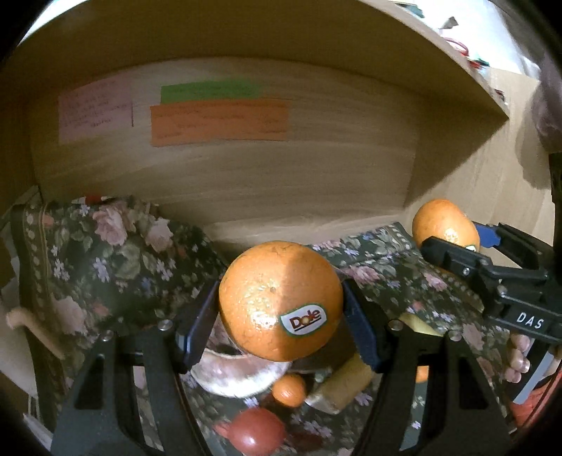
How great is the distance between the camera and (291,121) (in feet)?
0.997

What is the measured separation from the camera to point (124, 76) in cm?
18.4

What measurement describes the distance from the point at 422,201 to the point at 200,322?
0.495 m

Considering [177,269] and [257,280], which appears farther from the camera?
[177,269]

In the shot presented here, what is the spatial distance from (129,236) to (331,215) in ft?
1.146

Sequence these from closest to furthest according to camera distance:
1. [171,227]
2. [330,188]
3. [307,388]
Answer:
1. [307,388]
2. [171,227]
3. [330,188]

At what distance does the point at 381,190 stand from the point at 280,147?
24.6cm

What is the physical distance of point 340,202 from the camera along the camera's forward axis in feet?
1.346

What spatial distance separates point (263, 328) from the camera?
0.280 feet

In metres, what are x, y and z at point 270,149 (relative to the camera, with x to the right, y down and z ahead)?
(-0.015, -0.119, 0.318)

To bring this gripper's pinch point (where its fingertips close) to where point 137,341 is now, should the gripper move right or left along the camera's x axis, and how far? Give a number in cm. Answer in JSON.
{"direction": "left", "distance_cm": 5.5}

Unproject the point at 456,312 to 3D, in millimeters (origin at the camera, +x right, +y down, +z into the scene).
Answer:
(294, 144, 249)

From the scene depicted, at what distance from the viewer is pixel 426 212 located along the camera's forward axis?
134 mm

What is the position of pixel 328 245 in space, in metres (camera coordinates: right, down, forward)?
(0.094, 0.037, 0.417)

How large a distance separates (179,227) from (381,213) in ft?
1.374

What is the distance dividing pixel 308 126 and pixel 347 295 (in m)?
0.289

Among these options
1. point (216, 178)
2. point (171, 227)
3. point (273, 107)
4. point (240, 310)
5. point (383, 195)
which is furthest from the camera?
point (383, 195)

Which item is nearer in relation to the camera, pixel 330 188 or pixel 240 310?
pixel 240 310

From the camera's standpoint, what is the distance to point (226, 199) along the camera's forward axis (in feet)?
1.104

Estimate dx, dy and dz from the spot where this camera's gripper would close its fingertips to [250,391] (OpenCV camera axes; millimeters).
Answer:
(-27, 120, 27)

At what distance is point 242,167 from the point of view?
1.046ft

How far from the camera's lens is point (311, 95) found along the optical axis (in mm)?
289

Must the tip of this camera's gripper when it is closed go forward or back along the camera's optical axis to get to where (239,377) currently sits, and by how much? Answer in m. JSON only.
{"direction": "forward", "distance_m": 0.036}

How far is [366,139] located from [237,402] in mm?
441

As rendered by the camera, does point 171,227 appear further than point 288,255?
Yes

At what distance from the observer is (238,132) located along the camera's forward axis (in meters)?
0.290

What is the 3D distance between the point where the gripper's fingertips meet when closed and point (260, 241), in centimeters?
26.4
